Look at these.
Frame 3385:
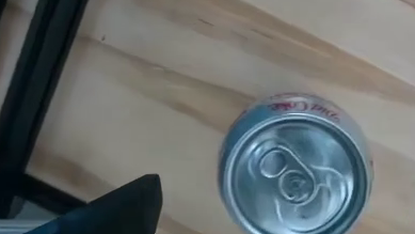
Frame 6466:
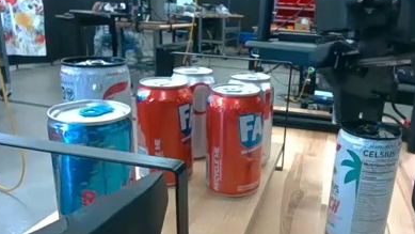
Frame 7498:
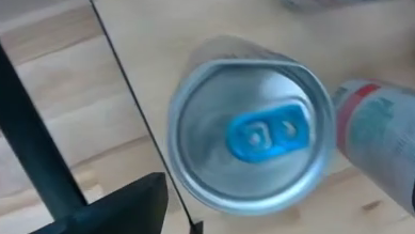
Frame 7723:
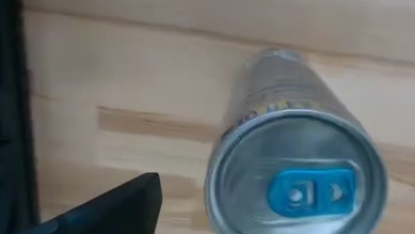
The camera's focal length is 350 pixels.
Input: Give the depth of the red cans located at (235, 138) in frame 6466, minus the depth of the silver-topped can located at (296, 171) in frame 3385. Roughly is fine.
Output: 0.24 m
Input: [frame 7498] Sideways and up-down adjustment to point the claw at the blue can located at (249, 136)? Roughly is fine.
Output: 0.01 m left / 0.02 m up
